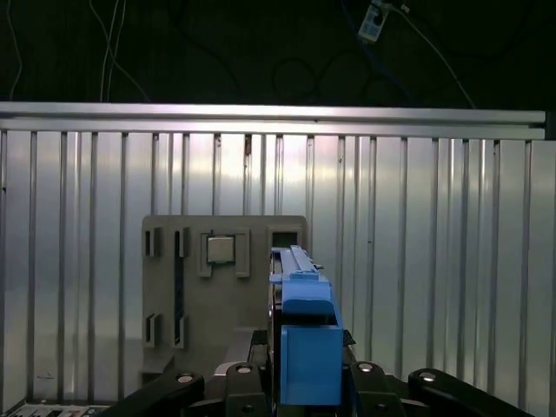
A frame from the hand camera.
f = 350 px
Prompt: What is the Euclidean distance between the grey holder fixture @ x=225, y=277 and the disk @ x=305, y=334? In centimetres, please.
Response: Estimated: 33.2 cm.

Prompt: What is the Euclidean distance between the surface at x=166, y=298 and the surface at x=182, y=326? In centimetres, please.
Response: Estimated: 4.3 cm.

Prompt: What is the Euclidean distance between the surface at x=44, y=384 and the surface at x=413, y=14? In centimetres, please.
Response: Estimated: 150.4 cm.

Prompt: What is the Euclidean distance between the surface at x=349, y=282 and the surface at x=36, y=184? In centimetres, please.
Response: Estimated: 42.9 cm.

